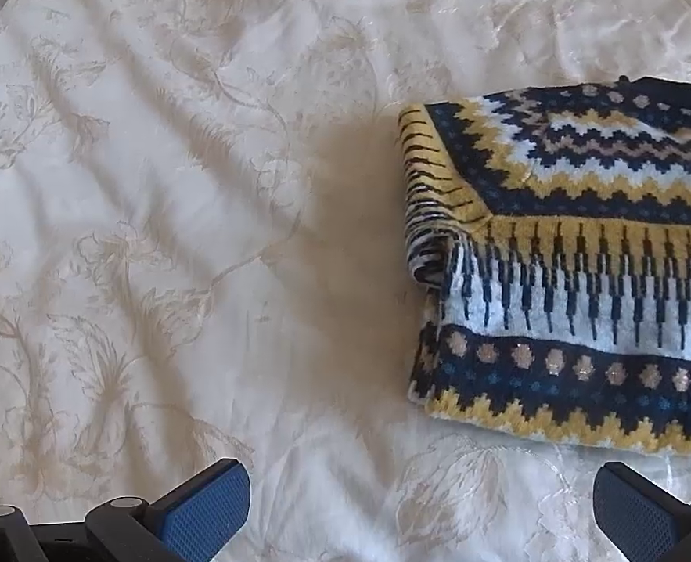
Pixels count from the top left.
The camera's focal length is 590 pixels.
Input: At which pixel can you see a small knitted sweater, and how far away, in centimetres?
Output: column 586, row 274, 28.5cm
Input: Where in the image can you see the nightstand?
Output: The camera can't see the nightstand from here.
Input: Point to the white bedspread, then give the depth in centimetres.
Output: column 156, row 164, 42.1cm
